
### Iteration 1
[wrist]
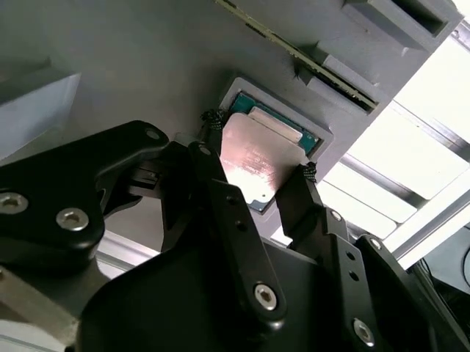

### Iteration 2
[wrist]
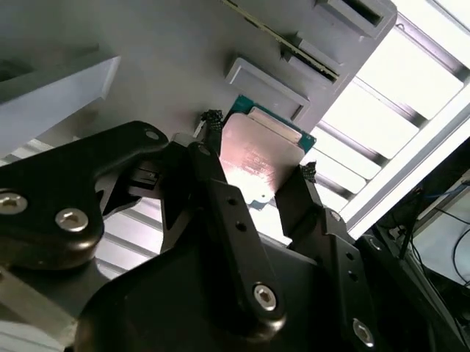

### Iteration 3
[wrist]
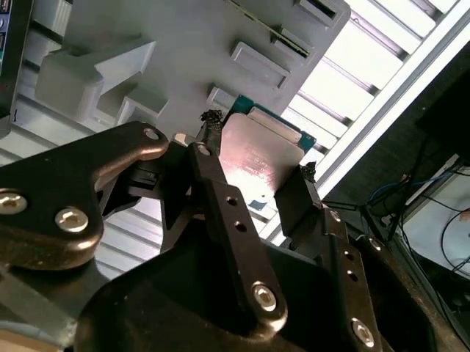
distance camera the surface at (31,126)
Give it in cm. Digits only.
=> 32.6
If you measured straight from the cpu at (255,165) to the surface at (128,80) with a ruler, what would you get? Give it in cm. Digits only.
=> 20.5
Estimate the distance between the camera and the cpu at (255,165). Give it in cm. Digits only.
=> 14.7
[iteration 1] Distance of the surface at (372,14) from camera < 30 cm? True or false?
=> True.
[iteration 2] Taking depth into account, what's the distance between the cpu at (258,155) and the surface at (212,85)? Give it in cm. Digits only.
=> 8.2
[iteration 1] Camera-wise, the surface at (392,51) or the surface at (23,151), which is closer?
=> surface at (392,51)
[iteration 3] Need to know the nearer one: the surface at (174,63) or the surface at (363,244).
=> surface at (363,244)
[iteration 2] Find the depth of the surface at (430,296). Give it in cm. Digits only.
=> 99.7
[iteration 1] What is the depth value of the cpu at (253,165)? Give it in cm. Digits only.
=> 14.7
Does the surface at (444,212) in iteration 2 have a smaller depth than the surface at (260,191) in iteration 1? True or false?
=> False.
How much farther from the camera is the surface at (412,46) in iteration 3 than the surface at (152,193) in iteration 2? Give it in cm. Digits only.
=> 16.8
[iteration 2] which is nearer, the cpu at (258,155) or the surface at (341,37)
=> cpu at (258,155)
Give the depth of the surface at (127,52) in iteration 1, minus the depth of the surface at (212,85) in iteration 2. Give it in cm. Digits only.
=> -6.3
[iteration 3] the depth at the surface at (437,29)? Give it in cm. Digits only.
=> 26.6
